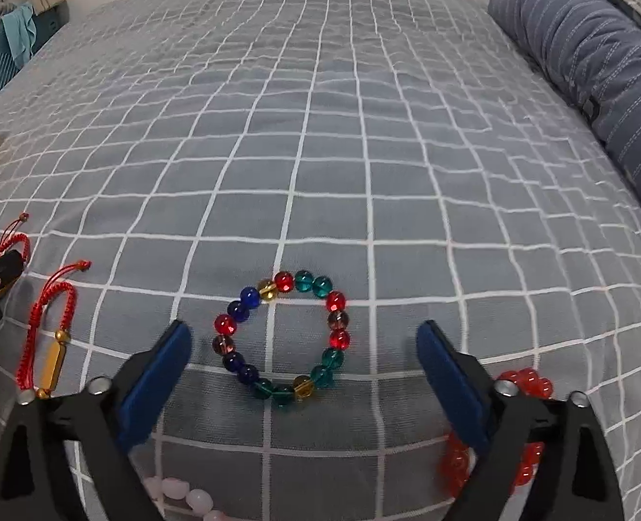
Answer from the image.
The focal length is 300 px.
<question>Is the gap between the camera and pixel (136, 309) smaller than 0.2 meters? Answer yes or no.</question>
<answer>yes</answer>
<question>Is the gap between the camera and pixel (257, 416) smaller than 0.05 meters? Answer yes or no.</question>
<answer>no</answer>
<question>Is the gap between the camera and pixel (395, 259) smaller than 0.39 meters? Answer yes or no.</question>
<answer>yes</answer>
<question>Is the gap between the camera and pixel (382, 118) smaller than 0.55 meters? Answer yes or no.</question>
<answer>yes</answer>
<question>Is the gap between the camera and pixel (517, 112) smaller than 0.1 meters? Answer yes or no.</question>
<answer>no</answer>
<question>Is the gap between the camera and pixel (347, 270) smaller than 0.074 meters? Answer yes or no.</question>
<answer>no</answer>
